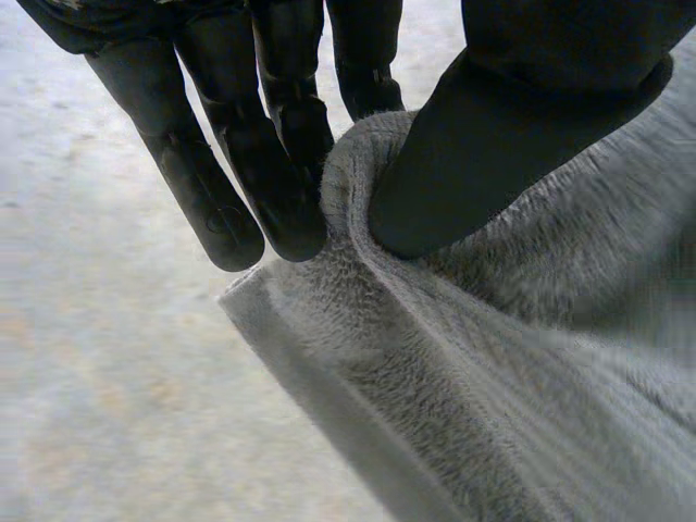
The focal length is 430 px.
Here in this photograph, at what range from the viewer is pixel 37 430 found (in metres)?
0.532

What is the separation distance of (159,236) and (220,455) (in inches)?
12.80

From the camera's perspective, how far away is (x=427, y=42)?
77.7cm

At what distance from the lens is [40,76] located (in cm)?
64.5

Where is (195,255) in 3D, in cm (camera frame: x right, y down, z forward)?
(-23.1, -1.4, 64.0)

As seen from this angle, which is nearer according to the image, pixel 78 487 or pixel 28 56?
pixel 78 487

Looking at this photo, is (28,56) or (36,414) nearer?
(36,414)

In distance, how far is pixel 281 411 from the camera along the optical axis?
2.035 feet

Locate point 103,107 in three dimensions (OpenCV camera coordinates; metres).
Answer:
(-0.383, -0.246, 0.660)

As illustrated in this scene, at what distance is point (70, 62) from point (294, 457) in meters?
0.696

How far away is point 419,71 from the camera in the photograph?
0.779 meters

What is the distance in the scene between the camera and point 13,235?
0.580m

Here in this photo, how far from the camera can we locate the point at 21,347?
55.0 centimetres

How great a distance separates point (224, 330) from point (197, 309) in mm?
50

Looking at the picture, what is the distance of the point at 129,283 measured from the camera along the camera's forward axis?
1.987 ft

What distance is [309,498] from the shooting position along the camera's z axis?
0.602 metres

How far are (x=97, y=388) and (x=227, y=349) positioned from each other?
0.173 metres

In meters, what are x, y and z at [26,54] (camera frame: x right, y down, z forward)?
(-0.493, -0.321, 0.647)

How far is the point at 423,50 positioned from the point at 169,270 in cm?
58.7

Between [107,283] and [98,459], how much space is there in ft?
0.759
